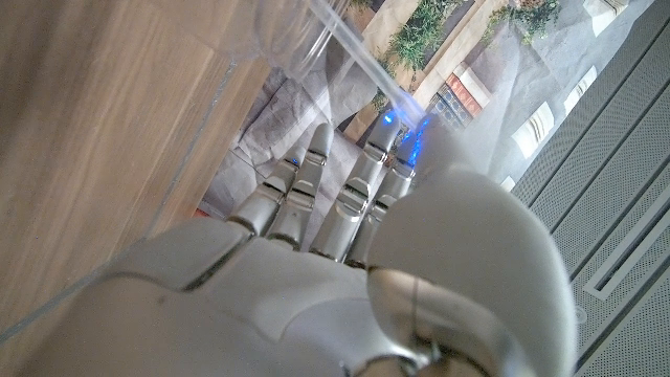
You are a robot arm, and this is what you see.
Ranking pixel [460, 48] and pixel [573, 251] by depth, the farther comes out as pixel [573, 251].
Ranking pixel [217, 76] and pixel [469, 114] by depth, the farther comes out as pixel [469, 114].
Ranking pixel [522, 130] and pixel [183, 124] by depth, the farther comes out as pixel [522, 130].
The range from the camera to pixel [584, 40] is 686 mm.
